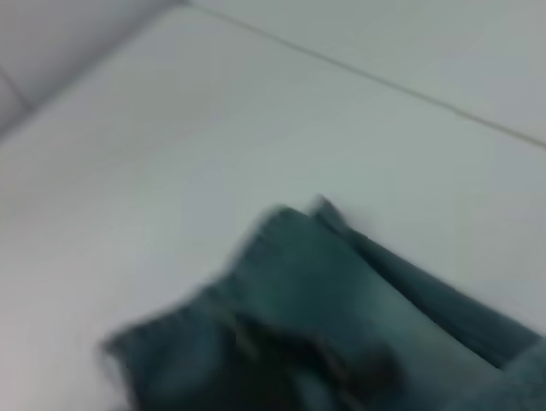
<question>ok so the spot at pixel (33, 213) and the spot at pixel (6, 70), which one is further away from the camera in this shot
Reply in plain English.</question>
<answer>The spot at pixel (6, 70), it's more distant.</answer>
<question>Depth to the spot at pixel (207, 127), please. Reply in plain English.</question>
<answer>Maybe 0.681 metres.</answer>
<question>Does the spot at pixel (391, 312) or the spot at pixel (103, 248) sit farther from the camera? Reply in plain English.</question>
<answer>The spot at pixel (103, 248) is more distant.</answer>
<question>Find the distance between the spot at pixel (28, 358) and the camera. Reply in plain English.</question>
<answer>0.589 metres or so.</answer>
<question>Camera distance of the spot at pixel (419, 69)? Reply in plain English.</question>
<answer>About 0.620 metres.</answer>
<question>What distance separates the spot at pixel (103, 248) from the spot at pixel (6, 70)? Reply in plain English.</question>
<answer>Looks like 0.275 metres.</answer>
